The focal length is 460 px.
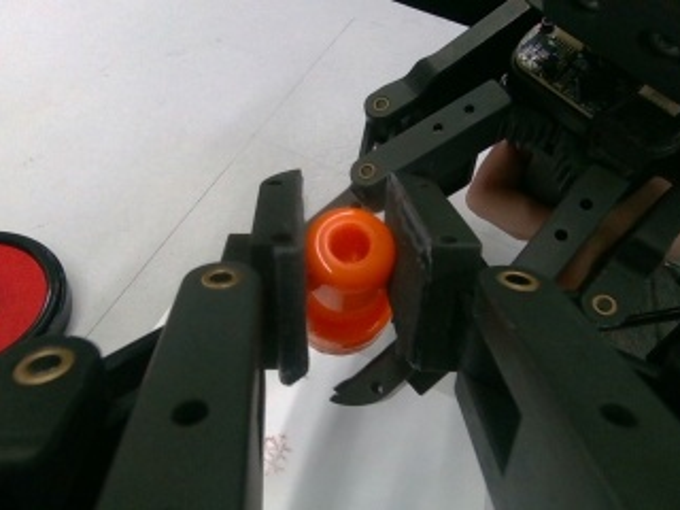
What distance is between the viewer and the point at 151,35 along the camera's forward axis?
31.6 centimetres

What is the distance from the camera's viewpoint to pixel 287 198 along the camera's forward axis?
0.101 metres

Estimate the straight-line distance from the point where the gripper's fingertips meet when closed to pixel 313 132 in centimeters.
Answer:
19.4

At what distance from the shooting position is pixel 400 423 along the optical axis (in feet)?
0.615

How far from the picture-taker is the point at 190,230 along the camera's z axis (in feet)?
0.729

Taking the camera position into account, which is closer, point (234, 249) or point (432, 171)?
point (234, 249)

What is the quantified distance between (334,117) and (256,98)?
5.2cm

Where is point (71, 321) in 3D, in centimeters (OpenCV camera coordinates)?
(-11.0, 2.7, 18.1)

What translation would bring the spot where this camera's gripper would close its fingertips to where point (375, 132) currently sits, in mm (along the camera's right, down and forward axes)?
(13, -34, 39)

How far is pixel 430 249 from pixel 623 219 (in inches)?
3.03

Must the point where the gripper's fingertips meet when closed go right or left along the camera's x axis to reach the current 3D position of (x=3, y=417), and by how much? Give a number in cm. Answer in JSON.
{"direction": "left", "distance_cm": 3.6}

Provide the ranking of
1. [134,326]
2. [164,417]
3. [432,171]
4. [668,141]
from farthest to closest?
[134,326] > [432,171] > [668,141] > [164,417]

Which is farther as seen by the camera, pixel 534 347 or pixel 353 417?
pixel 353 417

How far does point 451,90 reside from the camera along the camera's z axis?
147 mm

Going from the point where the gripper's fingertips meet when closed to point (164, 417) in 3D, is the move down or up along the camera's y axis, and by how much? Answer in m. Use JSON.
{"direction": "down", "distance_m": 0.023}

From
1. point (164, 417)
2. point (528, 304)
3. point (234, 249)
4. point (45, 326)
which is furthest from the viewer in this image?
point (45, 326)

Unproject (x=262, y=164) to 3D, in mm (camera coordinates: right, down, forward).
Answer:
(-45, -52, 261)

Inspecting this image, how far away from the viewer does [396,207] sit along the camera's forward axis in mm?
106

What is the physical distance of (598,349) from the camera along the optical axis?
65mm

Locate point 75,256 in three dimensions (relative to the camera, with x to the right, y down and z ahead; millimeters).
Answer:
(-119, 0, 199)

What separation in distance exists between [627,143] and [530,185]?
4.9 centimetres

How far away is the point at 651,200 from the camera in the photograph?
0.420 ft

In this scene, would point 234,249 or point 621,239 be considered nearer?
point 234,249

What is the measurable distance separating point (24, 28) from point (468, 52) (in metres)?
0.300

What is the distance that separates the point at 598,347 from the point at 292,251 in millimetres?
50

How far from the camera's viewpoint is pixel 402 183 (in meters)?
0.108
